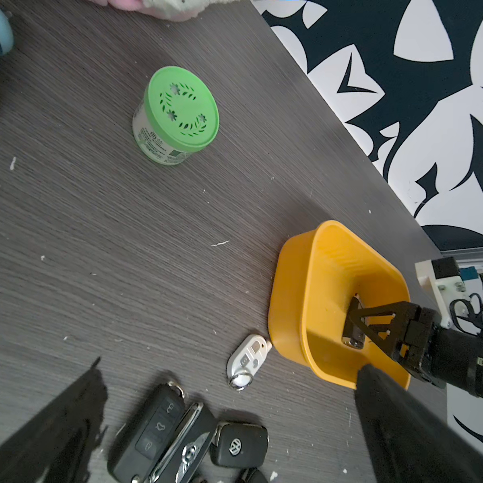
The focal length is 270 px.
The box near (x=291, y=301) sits eight inches from the gripper's fingertips.
